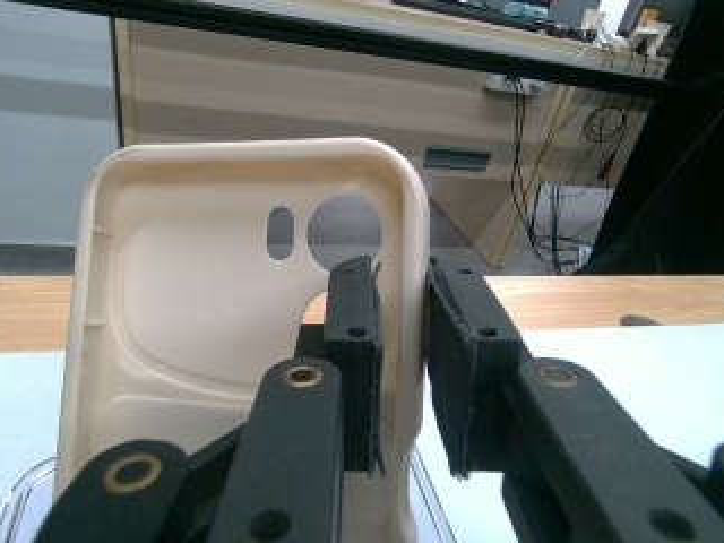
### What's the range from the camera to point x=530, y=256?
1800 millimetres.

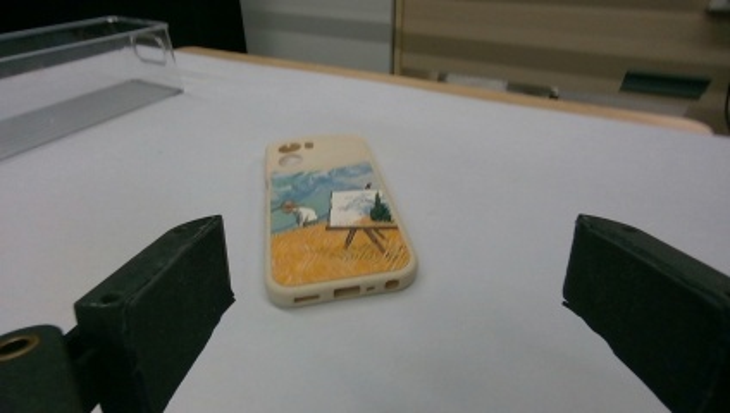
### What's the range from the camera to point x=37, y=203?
258 millimetres.

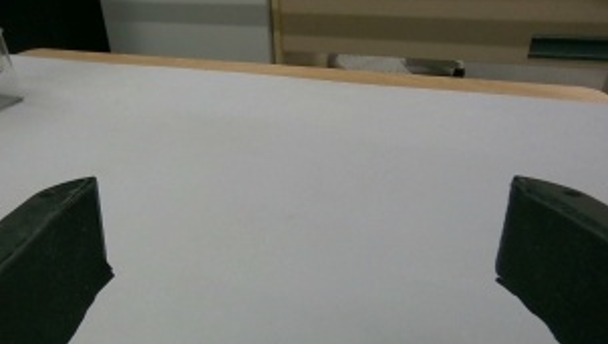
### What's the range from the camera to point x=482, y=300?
204 millimetres.

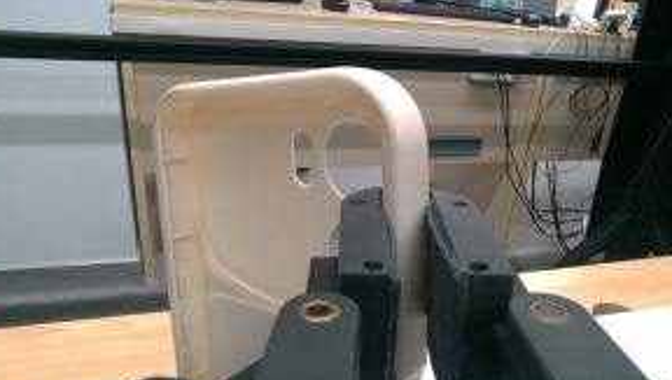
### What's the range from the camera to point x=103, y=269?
1406 millimetres.

